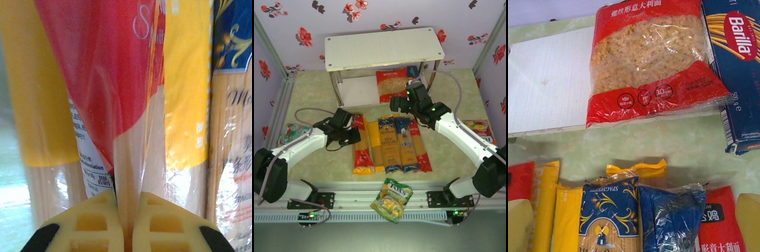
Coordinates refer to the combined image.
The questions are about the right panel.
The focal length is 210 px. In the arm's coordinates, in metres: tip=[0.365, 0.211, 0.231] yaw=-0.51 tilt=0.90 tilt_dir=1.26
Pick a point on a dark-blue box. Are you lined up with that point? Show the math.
Dark-blue box: at (749, 69)
Spot straight below the gripper: (668, 214)
Offset right in the picture ≈ 0.110 m
Offset up in the picture ≈ 0.147 m
Picture right, in the arm's axes = (cos(yaw), sin(yaw)) = (cos(-0.51), sin(-0.51)) = (0.873, -0.488)
Picture up, in the arm's axes = (-sin(yaw), cos(yaw)) = (0.488, 0.873)
Move = offset right * picture right + offset up * picture up = 0.110 * (0.873, -0.488) + 0.147 * (0.488, 0.873) = (0.168, 0.075) m
Target = tip + move = (0.365, 0.211) + (0.168, 0.075) = (0.533, 0.286) m
Distance to move = sqrt(0.168^2 + 0.075^2) = 0.184 m
Lined up (within 0.02 m)? 0.184 >= 0.02, so no
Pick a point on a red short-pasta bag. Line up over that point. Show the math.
Red short-pasta bag: at (652, 58)
Spot straight below the gripper: (668, 214)
Offset right in the picture ≈ 0.002 m
Offset up in the picture ≈ 0.189 m
Picture right, in the arm's axes = (cos(yaw), sin(yaw)) = (cos(-0.51), sin(-0.51)) = (0.873, -0.488)
Picture up, in the arm's axes = (-sin(yaw), cos(yaw)) = (0.488, 0.873)
Move = offset right * picture right + offset up * picture up = 0.002 * (0.873, -0.488) + 0.189 * (0.488, 0.873) = (0.094, 0.164) m
Target = tip + move = (0.365, 0.211) + (0.094, 0.164) = (0.459, 0.375) m
Distance to move = sqrt(0.094^2 + 0.164^2) = 0.189 m
Lined up already (within 0.02 m)? 0.189 >= 0.02, so no
